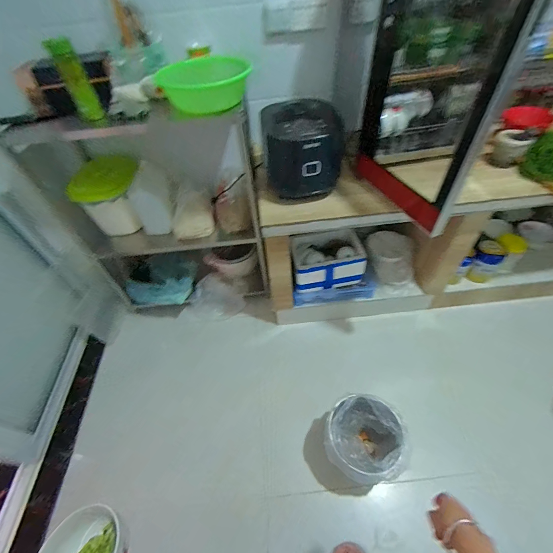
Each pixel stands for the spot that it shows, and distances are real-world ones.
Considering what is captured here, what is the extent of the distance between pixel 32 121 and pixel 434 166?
158.1 cm

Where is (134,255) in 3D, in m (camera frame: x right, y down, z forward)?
(-0.780, -0.118, 1.591)

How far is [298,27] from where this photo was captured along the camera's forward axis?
3.542ft

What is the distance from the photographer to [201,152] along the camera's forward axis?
130.7 centimetres

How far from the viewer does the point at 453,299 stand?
164.0 cm

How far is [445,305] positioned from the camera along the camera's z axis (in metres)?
1.644

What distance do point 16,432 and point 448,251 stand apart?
2207mm

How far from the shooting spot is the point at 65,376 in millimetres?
1503

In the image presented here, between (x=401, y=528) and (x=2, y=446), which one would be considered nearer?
(x=401, y=528)

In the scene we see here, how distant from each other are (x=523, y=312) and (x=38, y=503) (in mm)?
2617

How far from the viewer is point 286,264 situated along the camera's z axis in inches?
50.24

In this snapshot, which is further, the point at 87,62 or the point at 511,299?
the point at 511,299

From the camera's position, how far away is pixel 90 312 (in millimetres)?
1583

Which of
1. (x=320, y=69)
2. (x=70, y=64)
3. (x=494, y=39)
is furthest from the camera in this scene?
(x=320, y=69)

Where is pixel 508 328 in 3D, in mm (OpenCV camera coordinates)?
(1330, 298, 1662)

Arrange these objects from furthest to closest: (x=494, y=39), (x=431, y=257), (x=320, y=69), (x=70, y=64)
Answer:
(x=431, y=257), (x=320, y=69), (x=494, y=39), (x=70, y=64)

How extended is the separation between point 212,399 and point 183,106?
1434mm

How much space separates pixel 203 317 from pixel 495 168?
1.614m

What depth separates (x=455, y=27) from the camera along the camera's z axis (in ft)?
3.194

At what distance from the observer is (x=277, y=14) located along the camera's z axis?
1.055 meters

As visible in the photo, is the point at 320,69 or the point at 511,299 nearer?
the point at 320,69

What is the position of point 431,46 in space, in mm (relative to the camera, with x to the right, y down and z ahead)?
(545, -808, 1019)

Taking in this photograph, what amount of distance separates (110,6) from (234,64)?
0.414 meters
